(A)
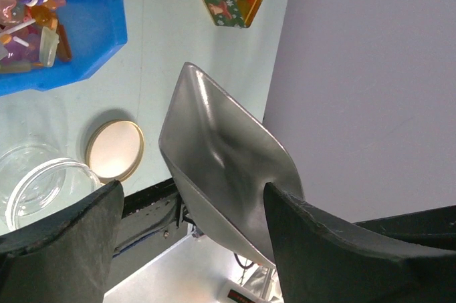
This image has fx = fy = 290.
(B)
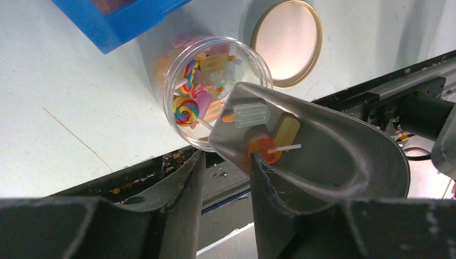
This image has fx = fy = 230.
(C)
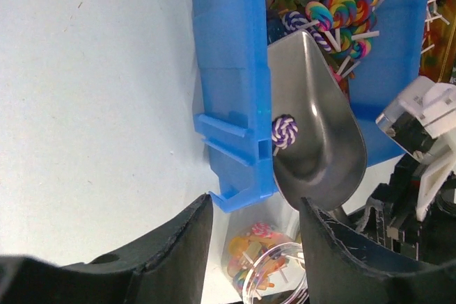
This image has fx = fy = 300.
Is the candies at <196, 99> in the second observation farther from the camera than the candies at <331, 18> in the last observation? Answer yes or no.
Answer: No
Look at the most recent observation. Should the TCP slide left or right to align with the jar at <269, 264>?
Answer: Right
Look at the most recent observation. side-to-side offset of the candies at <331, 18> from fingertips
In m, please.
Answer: Right 0.057 meters
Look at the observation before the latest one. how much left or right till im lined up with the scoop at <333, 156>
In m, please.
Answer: Right 0.083 meters
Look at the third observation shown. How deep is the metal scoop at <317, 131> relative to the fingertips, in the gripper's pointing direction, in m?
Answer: 0.101 meters
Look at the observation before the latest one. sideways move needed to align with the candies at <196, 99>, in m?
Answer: Left 0.023 meters
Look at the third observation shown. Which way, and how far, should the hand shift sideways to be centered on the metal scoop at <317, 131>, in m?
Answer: Right 0.052 meters
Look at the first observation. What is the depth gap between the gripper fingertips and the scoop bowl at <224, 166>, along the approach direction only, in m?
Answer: 0.030 meters
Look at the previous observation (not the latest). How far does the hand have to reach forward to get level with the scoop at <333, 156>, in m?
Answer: 0.016 meters
